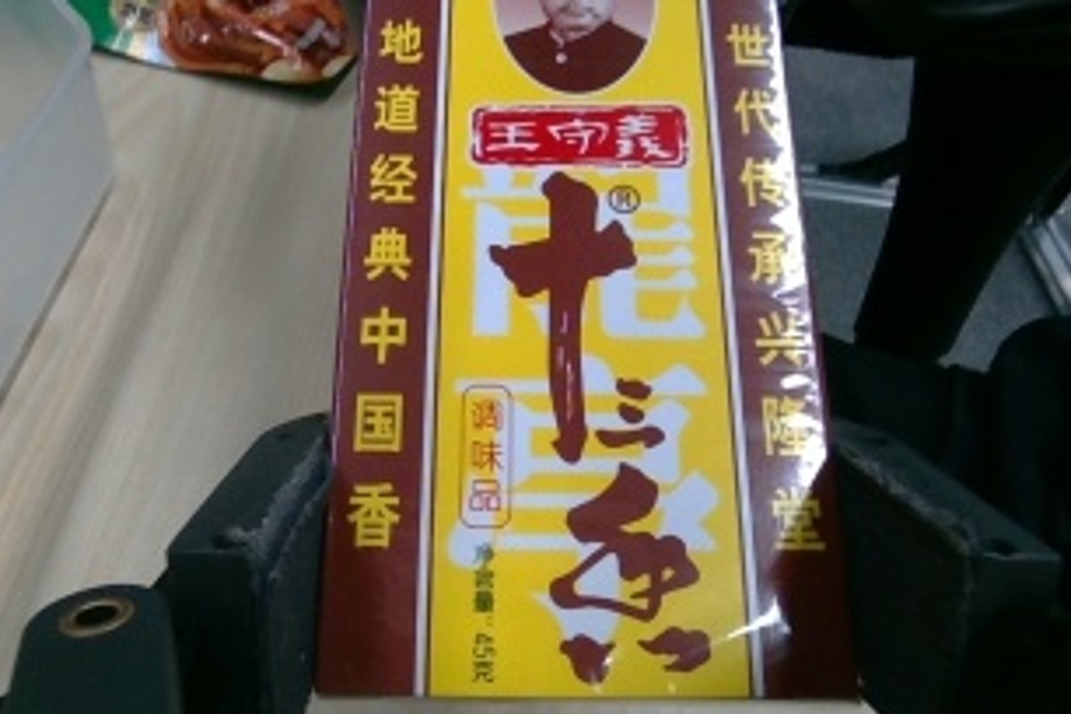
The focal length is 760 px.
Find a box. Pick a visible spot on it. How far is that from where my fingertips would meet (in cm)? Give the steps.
Where the fingertips would meet: at (568, 470), depth ≈ 11.4 cm
Box: at (582, 516), depth ≈ 8.0 cm
Forward = object depth - fingertip depth = 8.0 - 11.4 = -3.4 cm
Right of the fingertips ≈ -0.1 cm
Down from the fingertips ≈ 0.3 cm
Straight-line distance = sqrt(forward^2 + right^2 + down^2) = sqrt((-3.4)^2 + (-0.1)^2 + 0.3^2) = 3.4 cm
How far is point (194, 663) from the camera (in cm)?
6.6
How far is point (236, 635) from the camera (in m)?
0.064
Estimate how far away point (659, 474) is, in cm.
8.1
